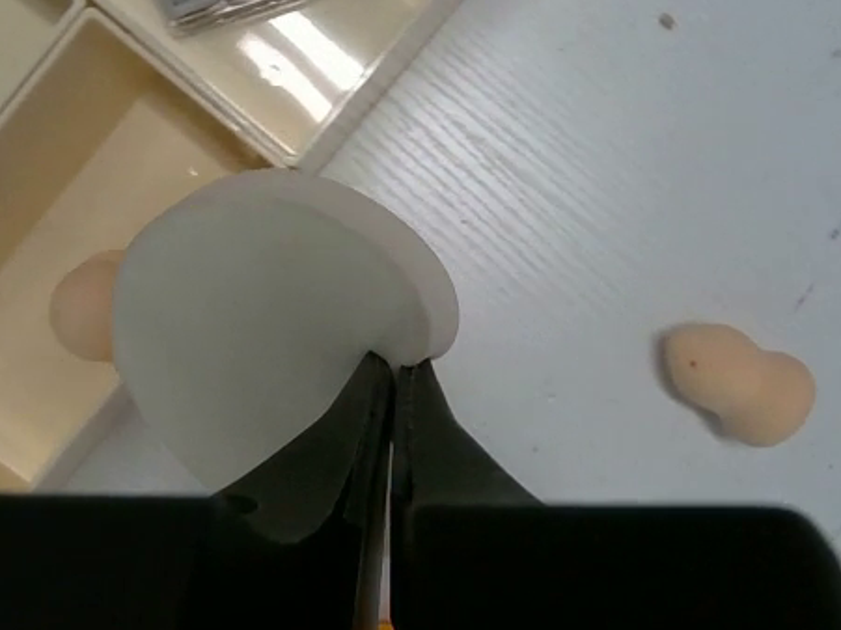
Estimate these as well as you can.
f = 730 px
Prompt: Give me the longest visible dimension of the peach egg-shaped sponge near <758, 390>. (Unit: inches) No need to be exact.
Response: Approx. 2 inches.

Prompt: i wonder if the peach egg-shaped sponge near <758, 390> is wider than 0.54 inches
Response: Yes.

Prompt: Say the depth of the peach egg-shaped sponge near <758, 390>. (Unit: inches) No need to be exact.
Response: Approx. 11 inches.

